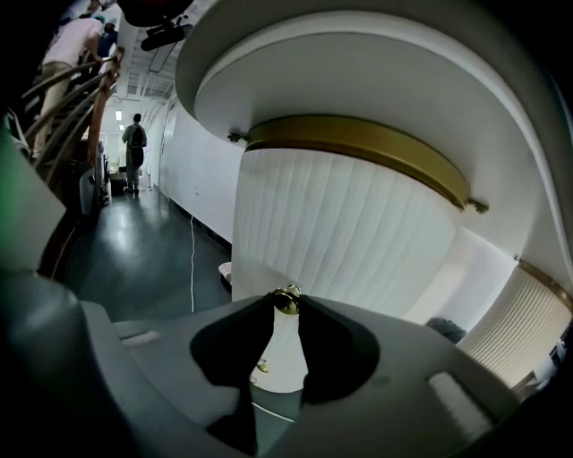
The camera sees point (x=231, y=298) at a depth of 69 cm.
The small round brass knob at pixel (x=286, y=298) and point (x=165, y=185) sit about 289 cm from each other.
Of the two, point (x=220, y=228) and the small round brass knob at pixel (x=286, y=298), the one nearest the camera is the small round brass knob at pixel (x=286, y=298).
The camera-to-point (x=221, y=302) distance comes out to 65 cm.
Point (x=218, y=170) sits 97 cm from the camera.
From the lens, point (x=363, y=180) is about 10 cm away.
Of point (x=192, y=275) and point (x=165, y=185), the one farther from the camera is point (x=165, y=185).
